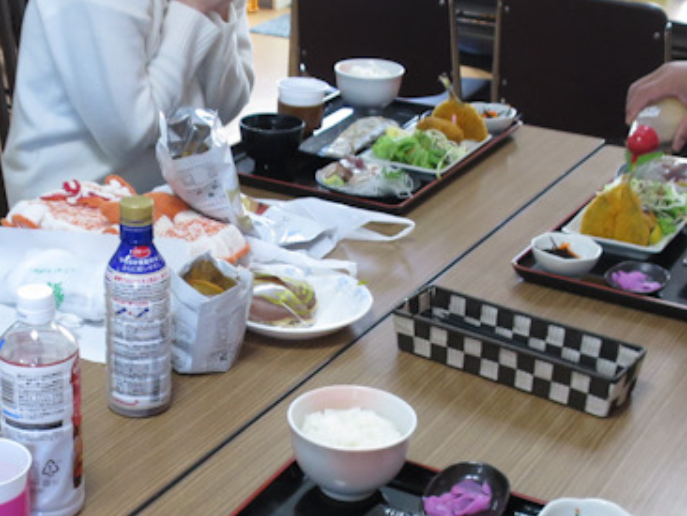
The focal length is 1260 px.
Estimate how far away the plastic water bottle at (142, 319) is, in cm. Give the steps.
Edges: (135, 195), (140, 417)
True size ≈ 22.6 cm
Size in the image = √((140 - 135)² + (417 - 195)²) = 222 px
Depth = focal length × true size / size in the image = 1260 × 22.6 / 222 = 128.3 cm
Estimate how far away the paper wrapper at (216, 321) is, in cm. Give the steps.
Edges: (206, 253), (206, 374)
True size ≈ 13.6 cm
Size in the image = 374 - 253 = 121 px
Depth = focal length × true size / size in the image = 1260 × 13.6 / 121 = 141.6 cm
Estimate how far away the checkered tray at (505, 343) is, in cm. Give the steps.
Edges: (394, 312), (635, 385)
True size ≈ 28.3 cm
Size in the image = √((635 - 394)² + (385 - 312)²) = 252 px
Depth = focal length × true size / size in the image = 1260 × 28.3 / 252 = 141.5 cm
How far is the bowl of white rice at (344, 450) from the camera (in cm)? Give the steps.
Edges: (287, 422), (417, 422)
True size ≈ 12.8 cm
Size in the image = 417 - 287 = 130 px
Depth = focal length × true size / size in the image = 1260 × 12.8 / 130 = 124.1 cm
